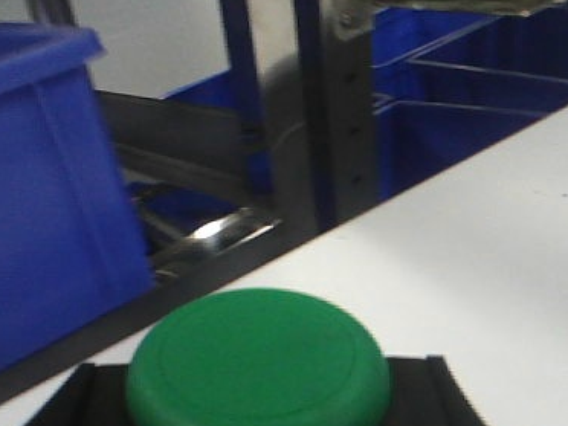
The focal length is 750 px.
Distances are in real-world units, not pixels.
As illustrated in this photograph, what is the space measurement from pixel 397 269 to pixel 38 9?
0.842 meters

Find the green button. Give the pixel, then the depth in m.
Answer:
(257, 380), 0.107 m

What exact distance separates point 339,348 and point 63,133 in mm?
362

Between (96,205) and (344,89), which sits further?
(344,89)

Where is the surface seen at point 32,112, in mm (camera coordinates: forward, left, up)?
(427, 143, 57)

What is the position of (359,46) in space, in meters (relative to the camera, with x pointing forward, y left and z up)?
(0.608, -0.060, 0.133)

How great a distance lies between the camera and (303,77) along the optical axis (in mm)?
595

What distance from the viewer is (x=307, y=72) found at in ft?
1.955

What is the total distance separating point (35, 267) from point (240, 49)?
20.5cm

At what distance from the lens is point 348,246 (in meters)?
0.441

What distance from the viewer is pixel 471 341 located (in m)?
0.365

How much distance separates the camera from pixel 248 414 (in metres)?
0.101

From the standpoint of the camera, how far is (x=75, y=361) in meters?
0.485

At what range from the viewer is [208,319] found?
4.74 inches

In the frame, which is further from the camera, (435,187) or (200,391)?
(435,187)

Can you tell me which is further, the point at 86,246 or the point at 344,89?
the point at 344,89

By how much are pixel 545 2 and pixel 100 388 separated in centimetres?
48.3

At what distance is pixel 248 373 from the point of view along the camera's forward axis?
0.358ft
